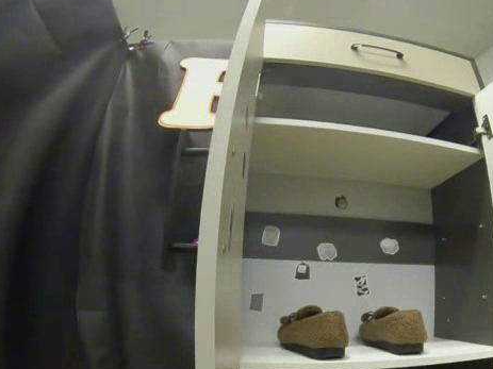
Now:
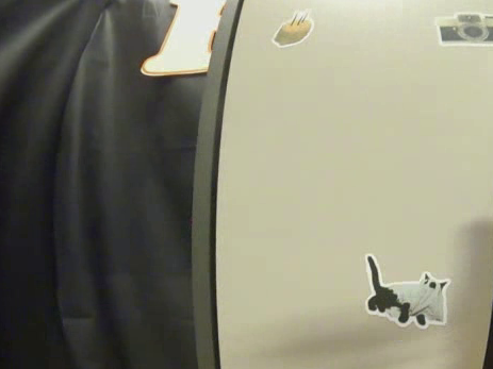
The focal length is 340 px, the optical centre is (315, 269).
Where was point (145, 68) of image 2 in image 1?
[161, 120]
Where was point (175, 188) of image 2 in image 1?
[178, 215]
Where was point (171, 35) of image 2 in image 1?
[181, 95]
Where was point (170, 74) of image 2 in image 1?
[181, 128]
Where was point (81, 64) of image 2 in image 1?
[109, 106]
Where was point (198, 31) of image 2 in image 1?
[202, 94]
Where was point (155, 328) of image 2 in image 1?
[153, 324]
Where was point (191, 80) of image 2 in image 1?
[196, 133]
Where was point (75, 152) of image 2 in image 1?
[101, 180]
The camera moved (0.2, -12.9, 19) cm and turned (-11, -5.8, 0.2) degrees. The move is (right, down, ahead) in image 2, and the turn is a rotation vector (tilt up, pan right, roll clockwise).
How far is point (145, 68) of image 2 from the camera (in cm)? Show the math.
Match in image 1: (161, 120)
Lens distortion: too large to triangulate
Depth ≈ 51.3 cm
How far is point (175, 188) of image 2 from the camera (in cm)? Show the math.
Match in image 1: (178, 215)
Lens distortion: too large to triangulate
Depth ≈ 58.0 cm
